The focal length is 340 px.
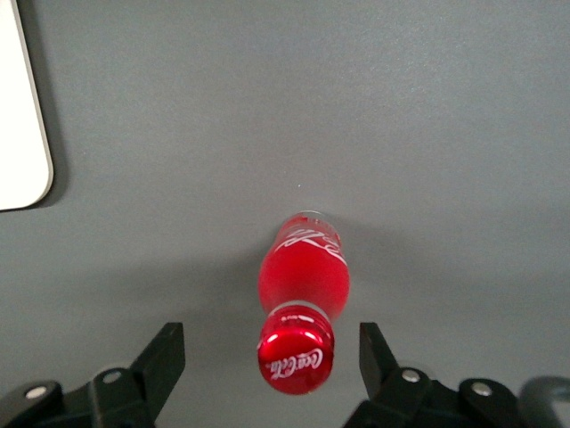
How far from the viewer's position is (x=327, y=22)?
268 millimetres

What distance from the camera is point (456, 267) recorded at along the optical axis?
0.293 metres

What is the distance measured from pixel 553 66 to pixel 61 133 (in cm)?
40.3

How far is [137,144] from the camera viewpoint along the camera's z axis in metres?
0.288

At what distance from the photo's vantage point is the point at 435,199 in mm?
285

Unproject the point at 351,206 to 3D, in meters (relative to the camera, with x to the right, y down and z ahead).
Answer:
(0.052, -0.007, 0.289)

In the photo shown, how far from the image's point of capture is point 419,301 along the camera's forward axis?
0.299m

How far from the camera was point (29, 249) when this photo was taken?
0.305 meters

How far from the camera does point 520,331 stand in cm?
29.9

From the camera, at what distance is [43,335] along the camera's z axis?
0.317 meters

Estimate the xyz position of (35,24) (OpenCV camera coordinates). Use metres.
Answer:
(-0.206, -0.154, 0.276)

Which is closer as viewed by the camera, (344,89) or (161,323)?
(344,89)

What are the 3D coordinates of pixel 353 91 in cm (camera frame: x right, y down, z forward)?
(5.1, -9.9, 27.5)

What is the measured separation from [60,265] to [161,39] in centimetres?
21.6

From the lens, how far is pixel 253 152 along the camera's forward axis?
0.285 metres

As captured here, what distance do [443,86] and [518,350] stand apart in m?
0.240

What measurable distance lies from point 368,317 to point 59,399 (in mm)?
249

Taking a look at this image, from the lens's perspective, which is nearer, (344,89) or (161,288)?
(344,89)

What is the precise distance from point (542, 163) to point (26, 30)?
435 mm

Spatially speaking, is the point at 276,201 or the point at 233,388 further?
the point at 233,388

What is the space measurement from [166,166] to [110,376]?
0.216m
